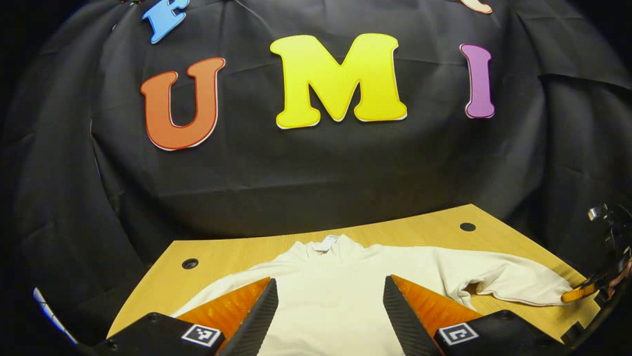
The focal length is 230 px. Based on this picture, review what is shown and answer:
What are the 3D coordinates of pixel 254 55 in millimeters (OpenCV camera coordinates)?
(-180, -391, 521)

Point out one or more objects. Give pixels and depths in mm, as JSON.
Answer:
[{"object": "light wooden counter", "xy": [219, 260], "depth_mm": 533}, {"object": "cream-white long-sleeved sweatshirt", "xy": [337, 309], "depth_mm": 324}]

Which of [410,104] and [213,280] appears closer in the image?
[213,280]

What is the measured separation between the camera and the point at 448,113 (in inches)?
21.50

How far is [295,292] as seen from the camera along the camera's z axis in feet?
1.243

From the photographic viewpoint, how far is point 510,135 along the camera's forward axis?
1.828ft

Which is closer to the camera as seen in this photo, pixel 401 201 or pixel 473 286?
pixel 473 286

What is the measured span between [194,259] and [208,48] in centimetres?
71.6

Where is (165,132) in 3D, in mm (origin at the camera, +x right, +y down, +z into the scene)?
(-474, -166, 568)

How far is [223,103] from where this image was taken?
1.840 feet

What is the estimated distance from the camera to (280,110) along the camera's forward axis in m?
0.558

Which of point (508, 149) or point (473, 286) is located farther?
point (508, 149)

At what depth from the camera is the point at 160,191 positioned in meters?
0.606

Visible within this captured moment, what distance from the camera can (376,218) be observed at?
25.68 inches

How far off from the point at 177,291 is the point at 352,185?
0.572 meters

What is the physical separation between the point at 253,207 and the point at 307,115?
0.332 meters

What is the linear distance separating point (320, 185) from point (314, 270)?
10.29 inches

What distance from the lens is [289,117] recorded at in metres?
0.560
